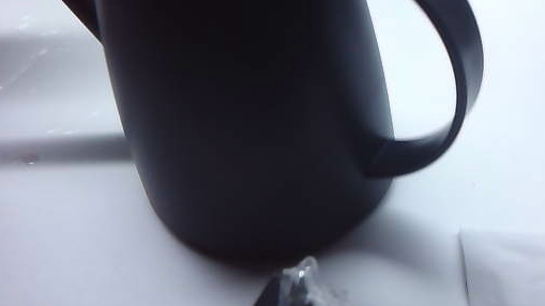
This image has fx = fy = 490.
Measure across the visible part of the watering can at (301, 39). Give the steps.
Real span ≈ 15.0 cm
Opposite edges: (107, 61), (475, 20)
Apparent span = √((475 - 107)² + (61 - 20)²) = 370 px
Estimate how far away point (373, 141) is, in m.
0.23
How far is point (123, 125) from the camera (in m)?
0.23
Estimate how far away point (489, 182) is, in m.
0.26
